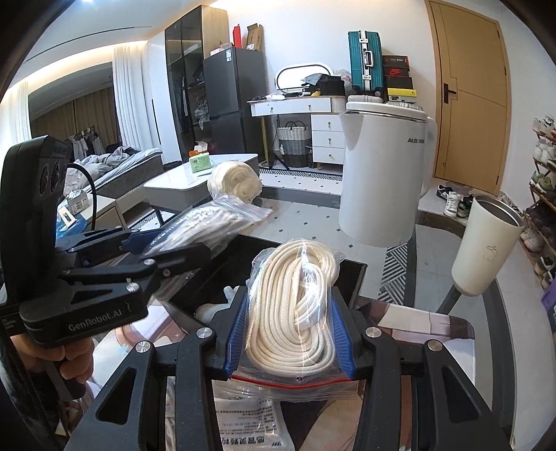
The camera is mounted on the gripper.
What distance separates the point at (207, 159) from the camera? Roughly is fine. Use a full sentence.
The camera is separated from the point at (207, 159) by 110 centimeters.
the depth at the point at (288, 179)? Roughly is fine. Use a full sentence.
Looking through the camera, the point at (288, 179) is about 189 centimeters away.
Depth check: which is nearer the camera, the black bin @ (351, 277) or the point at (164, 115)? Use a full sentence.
Of the point at (164, 115) and the black bin @ (351, 277), the one nearer the lens is the black bin @ (351, 277).
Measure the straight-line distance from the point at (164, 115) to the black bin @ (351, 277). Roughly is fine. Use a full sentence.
Taking depth into account, the point at (164, 115) and the black bin @ (351, 277) are 339 centimeters apart.
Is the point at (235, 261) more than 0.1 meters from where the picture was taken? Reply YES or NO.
YES.
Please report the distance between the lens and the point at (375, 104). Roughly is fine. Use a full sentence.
Along the camera's viewing axis, the point at (375, 104) is 22 centimeters out.
